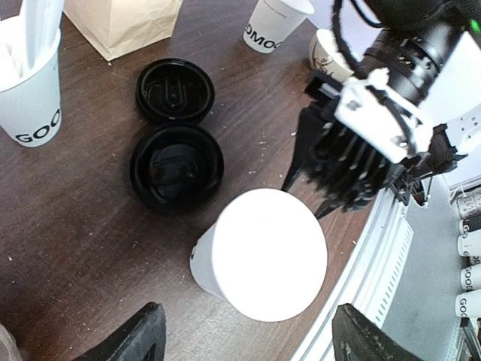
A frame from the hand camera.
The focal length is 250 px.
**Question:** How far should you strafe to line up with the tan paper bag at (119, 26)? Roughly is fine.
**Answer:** 0.15 meters left

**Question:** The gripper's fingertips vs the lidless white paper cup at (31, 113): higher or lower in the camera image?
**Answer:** lower

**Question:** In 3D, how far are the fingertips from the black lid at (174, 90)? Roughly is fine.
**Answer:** ~0.26 meters

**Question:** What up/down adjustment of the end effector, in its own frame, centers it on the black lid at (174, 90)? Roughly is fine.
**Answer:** 0.08 meters up

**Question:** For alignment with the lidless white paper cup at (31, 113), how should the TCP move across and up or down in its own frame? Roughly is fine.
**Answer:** 0.18 meters left / 0.08 meters up

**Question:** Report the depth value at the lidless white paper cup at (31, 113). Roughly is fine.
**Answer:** ~0.15 meters

